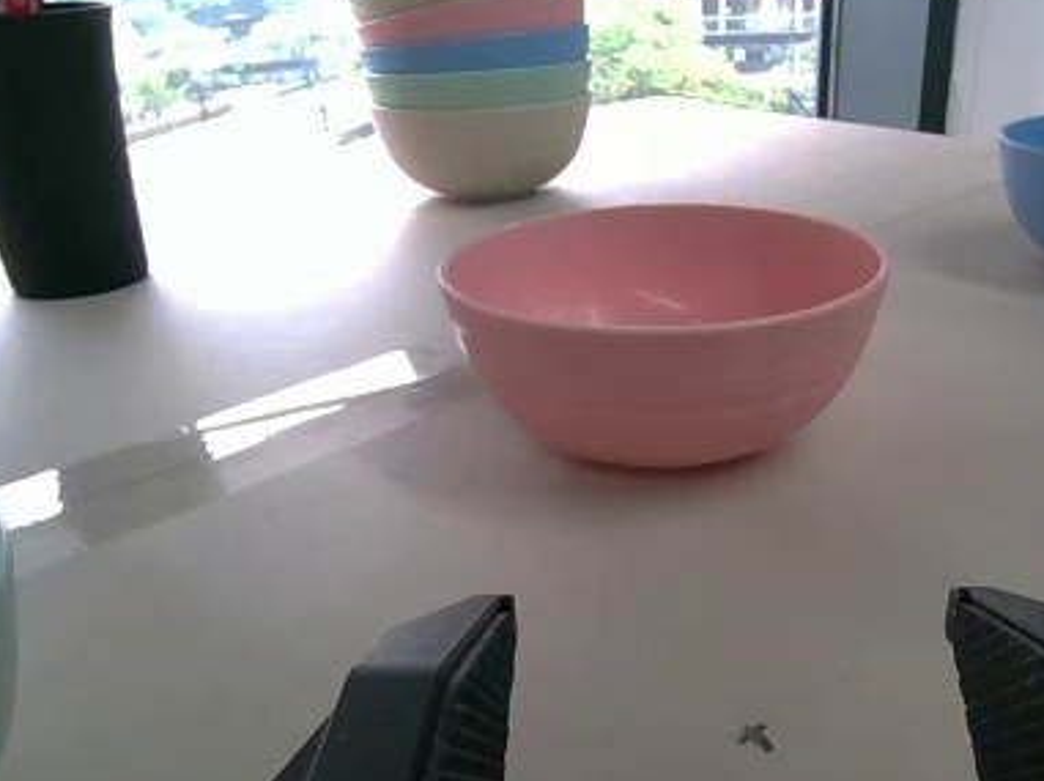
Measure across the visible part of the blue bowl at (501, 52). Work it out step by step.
Actual size ≈ 11.7 cm
Edges: (366, 68), (587, 42)
Size in the image = √((587 − 366)² + (68 − 42)²) = 223 px
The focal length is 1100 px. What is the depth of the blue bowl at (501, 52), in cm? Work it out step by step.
Depth = focal length × actual size / size in the image = 1100 × 11.7 / 223 = 57.7 cm
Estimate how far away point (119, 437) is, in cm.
36.9
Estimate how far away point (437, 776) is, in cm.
7.0
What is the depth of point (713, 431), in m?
0.293
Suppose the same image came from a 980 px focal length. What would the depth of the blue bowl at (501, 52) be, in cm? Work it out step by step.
Depth = focal length × actual size / size in the image = 980 × 11.7 / 223 = 51.4 cm
